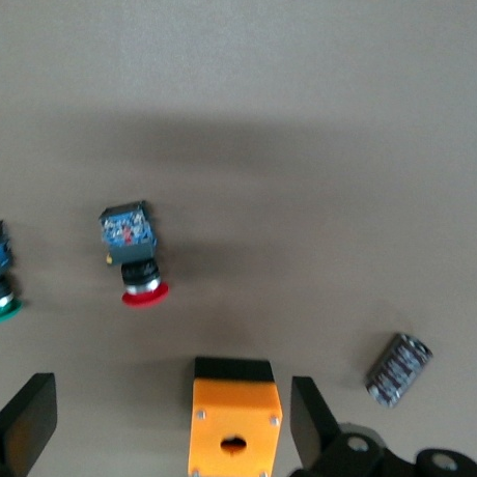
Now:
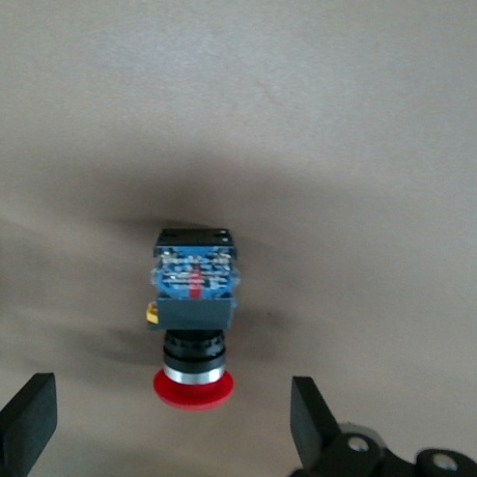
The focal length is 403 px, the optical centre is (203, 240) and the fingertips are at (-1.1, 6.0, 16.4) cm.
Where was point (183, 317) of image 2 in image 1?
[125, 256]
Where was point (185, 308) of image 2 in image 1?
[125, 250]
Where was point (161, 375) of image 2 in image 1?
[125, 292]
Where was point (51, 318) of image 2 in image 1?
[56, 275]
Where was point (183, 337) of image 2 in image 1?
[129, 267]
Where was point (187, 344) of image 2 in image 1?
[132, 271]
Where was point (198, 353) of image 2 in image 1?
[140, 274]
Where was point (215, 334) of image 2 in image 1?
[148, 261]
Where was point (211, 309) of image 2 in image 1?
[140, 247]
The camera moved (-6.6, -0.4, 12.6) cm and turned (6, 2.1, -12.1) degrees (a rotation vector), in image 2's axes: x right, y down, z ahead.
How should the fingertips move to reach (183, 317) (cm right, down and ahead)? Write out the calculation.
Match in image 1: (125, 256)
Lens distortion: small
Corrected for the turn = (125, 256) rotated by (-6, -2.1, 12.1) degrees = (103, 280)
Disparity in x = 103 - 183 = -80 px
Pixels from centre = 103 - 203 = -100 px
Depth = (focal length * move right - pixels from centre * move ahead) / disparity = (403 * (-6.6) - (-100) * 12.6) / (-80) = (-2659.8 - (-1260)) / (-80) = -1399.8 / (-80) = 17.5 cm
Right of the camera = (x - centre x) * depth / focal length = (183 - 203) * 17.5 / 403 = -0.9 cm
Down from the camera = (y - centre y) * depth / focal length = (317 - 240) * 17.5 / 403 = 3.3 cm
From the fingertips = (right, down, depth) - fingertips = (-0.9, 3.3, 17.5) - (-1.1, 6.0, 16.4) = (0.2, -2.7, 1.1) cm
If I closed now, would that point be between the fingertips? no
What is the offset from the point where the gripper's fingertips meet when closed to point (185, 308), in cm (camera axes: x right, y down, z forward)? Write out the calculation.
Match in image 1: (125, 250)
Lens distortion: small
Corrected for the turn = (125, 250) rotated by (-6, -2.1, 12.1) degrees = (104, 274)
Disparity in x = 104 - 185 = -81 px
Pixels from centre = 104 - 203 = -99 px
Depth = (focal length * move right - pixels from centre * move ahead) / disparity = (403 * (-6.6) - (-99) * 12.6) / (-81) = (-2659.8 - (-1247.4)) / (-81) = -1412.4 / (-81) = 17.4 cm
Right of the camera = (x - centre x) * depth / focal length = (185 - 203) * 17.4 / 403 = -0.8 cm
Down from the camera = (y - centre y) * depth / focal length = (308 - 240) * 17.4 / 403 = 2.9 cm
From the fingertips = (right, down, depth) - fingertips = (-0.8, 2.9, 17.4) - (-1.1, 6.0, 16.4) = (0.3, -3.1, 1.0) cm
If I closed now, would that point be between the fingertips? no
